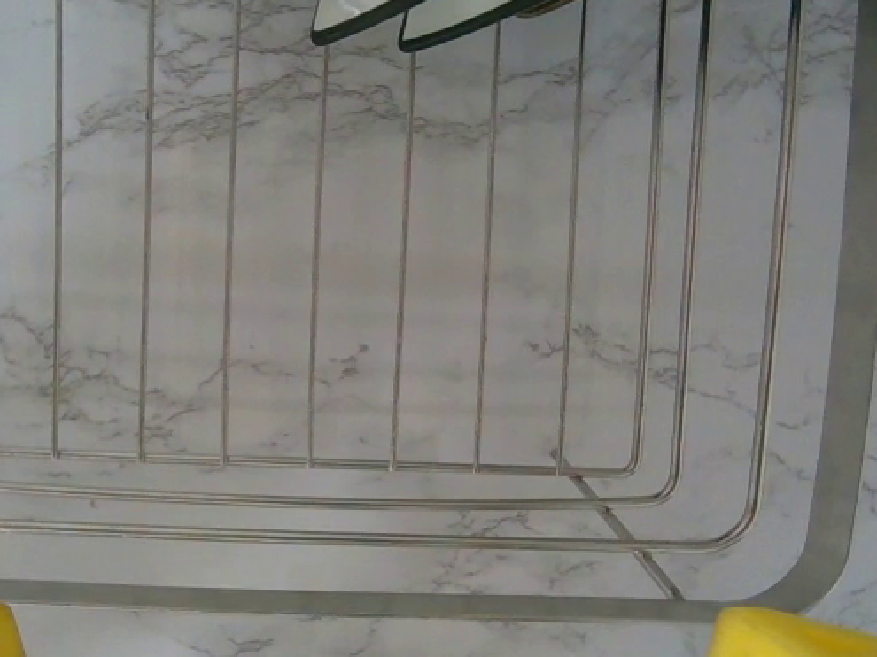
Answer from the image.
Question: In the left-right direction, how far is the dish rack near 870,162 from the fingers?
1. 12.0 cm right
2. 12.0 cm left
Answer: 1

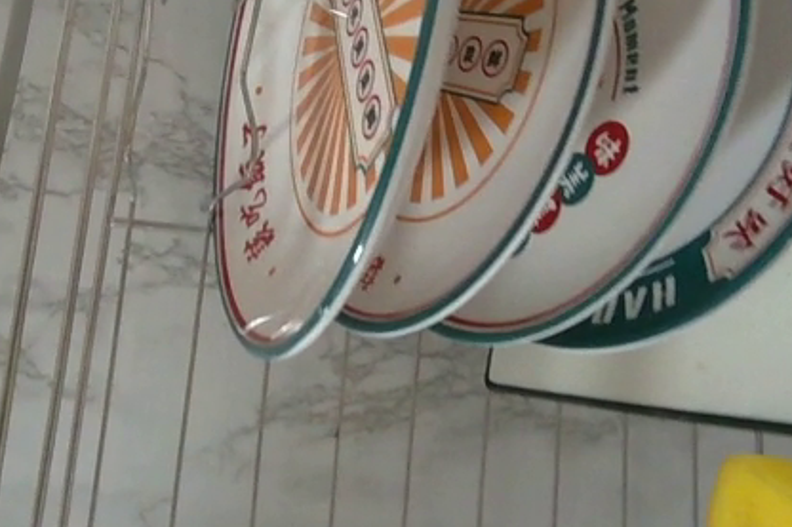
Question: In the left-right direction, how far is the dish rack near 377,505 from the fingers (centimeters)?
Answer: 1.5 cm right

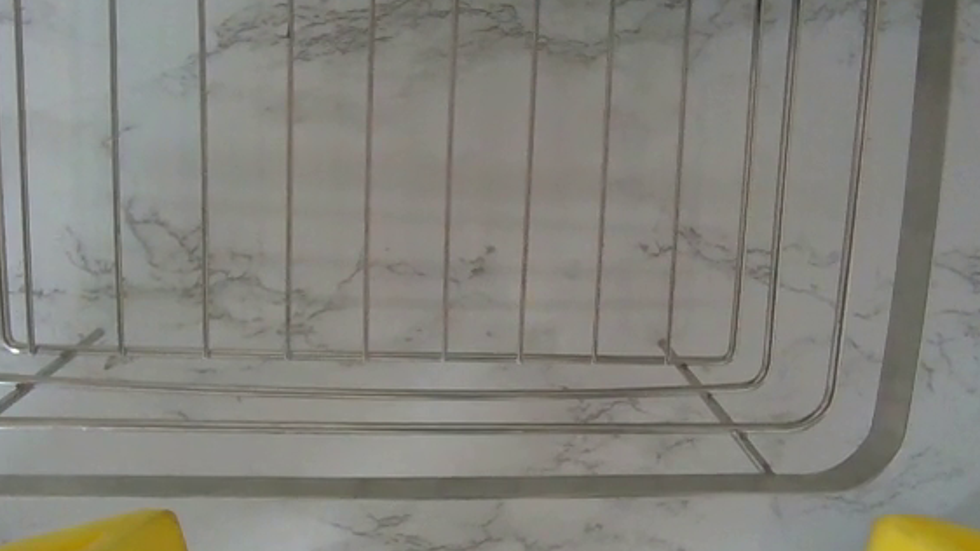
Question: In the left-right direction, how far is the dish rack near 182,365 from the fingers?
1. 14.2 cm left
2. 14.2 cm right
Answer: 1

